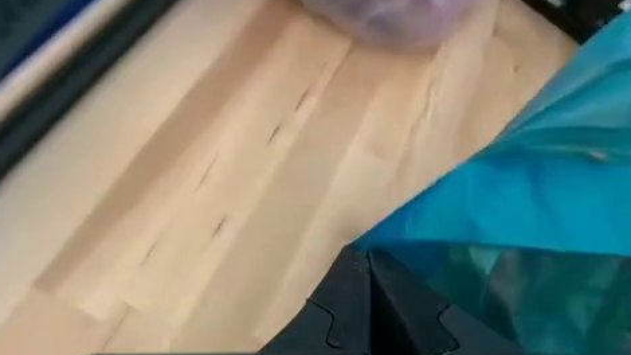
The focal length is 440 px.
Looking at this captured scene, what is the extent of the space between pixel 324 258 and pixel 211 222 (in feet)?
0.29

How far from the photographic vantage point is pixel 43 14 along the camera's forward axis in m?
0.54

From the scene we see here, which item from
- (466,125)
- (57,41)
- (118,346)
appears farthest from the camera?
(466,125)

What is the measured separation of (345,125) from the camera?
1.264 ft

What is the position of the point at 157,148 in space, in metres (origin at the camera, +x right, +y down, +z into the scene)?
(-0.114, -0.021, 0.320)

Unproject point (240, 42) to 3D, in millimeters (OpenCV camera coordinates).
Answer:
(-63, -116, 381)

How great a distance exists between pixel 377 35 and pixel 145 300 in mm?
305

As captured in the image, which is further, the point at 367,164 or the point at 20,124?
the point at 367,164

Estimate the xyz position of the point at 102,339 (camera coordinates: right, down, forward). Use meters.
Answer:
(-0.128, 0.098, 0.262)

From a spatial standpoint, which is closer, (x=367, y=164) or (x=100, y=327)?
(x=100, y=327)

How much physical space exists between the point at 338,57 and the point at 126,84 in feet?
0.61

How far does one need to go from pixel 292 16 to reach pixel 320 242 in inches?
8.47

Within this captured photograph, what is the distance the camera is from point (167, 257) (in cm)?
29.3

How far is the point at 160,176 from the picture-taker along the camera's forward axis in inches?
12.31

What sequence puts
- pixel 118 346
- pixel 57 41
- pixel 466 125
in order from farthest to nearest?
pixel 466 125 → pixel 57 41 → pixel 118 346

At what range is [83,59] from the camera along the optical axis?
317 mm

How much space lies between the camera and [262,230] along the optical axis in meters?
0.32

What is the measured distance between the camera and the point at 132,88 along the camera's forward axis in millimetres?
331

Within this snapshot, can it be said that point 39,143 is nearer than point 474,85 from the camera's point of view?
Yes

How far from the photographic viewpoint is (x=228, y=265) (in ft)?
1.00

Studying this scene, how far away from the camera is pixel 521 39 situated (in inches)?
20.45

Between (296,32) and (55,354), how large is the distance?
31.0cm
